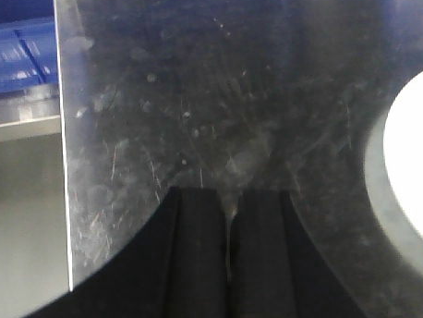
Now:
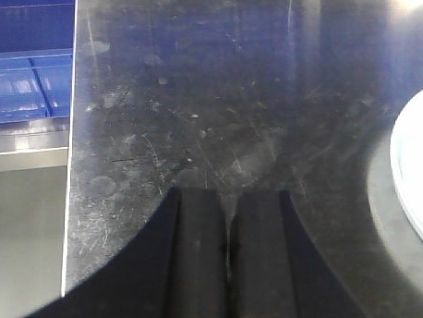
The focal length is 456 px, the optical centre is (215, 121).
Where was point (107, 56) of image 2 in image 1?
[92, 54]
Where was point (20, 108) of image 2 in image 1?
[13, 77]
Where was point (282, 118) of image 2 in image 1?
[274, 110]
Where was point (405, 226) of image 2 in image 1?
[398, 216]
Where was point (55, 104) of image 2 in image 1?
[47, 70]
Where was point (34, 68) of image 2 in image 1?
[21, 39]
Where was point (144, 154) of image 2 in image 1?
[139, 159]
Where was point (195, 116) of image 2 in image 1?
[187, 113]
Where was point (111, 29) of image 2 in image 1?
[93, 21]
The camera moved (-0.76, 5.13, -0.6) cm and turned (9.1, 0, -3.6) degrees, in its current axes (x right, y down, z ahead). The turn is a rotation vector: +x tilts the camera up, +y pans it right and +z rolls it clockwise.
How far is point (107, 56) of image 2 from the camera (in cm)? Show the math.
Match in image 1: (92, 54)
Lens distortion: small
With the camera's turn undone = (92, 54) rotated by (-9.1, 0, 3.6) degrees = (96, 119)
Parallax in y = 119 - 56 = 63 px
Pixels from centre = 119 - 121 = -2 px
Depth = (focal length * move down - pixels from centre * move ahead) / parallax = (456 * 5.13 - (-2) * (-0.6)) / 63 = (2339.28 - 1.2) / 63 = 2338.08 / 63 = 37.1 cm
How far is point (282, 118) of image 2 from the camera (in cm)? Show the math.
Match in image 1: (274, 110)
Lens distortion: small
With the camera's turn undone = (274, 110) rotated by (-9.1, 0, 3.6) degrees = (273, 187)
Parallax in y = 187 - 118 = 69 px
Pixels from centre = 187 - 121 = 66 px
Depth = (focal length * move down - pixels from centre * move ahead) / parallax = (456 * 5.13 - 66 * (-0.6)) / 69 = (2339.28 - (-39.6)) / 69 = 2378.88 / 69 = 34.5 cm
